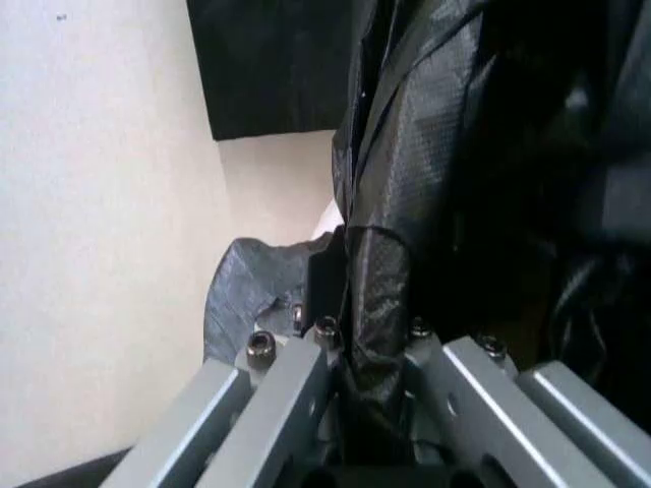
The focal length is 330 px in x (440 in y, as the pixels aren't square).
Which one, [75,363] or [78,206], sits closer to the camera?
[78,206]

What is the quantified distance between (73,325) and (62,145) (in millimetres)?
177

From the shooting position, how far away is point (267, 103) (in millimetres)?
325

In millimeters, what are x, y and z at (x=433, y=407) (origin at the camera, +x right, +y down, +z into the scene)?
(30, 32, 88)

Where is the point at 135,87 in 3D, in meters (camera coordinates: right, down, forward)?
(-0.182, -0.116, 0.316)

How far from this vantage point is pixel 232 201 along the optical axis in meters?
0.39

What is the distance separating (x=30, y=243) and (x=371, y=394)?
0.42 metres

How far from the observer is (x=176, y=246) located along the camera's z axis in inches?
15.62

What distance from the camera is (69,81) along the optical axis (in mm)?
300

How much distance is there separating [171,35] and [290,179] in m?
0.17

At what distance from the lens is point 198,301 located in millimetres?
438

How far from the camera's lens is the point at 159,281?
409 millimetres

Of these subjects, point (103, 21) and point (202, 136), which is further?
point (202, 136)

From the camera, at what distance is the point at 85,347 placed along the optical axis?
16.50 inches

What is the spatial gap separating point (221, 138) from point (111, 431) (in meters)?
0.39

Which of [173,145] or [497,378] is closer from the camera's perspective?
[497,378]

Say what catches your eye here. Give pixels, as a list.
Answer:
- bag (376, 305)

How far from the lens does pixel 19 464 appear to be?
1.531ft
